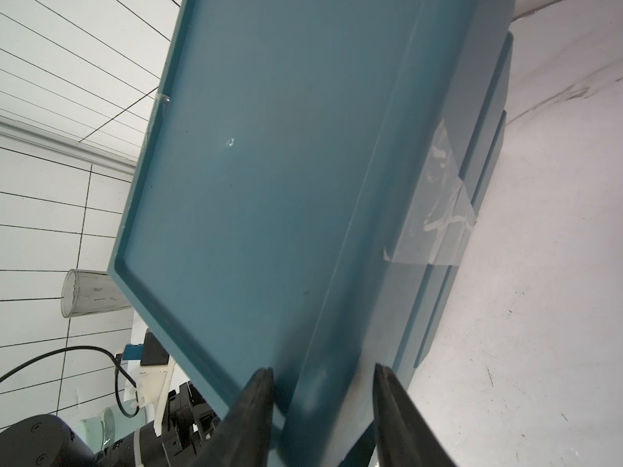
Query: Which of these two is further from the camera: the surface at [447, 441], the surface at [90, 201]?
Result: the surface at [90, 201]
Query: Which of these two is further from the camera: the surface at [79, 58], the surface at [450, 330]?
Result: the surface at [79, 58]
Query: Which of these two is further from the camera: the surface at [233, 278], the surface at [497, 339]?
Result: the surface at [497, 339]
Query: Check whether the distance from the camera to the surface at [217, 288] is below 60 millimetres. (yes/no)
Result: no
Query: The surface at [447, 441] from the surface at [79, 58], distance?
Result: 624 millimetres
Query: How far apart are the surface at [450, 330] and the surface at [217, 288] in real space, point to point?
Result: 236 millimetres
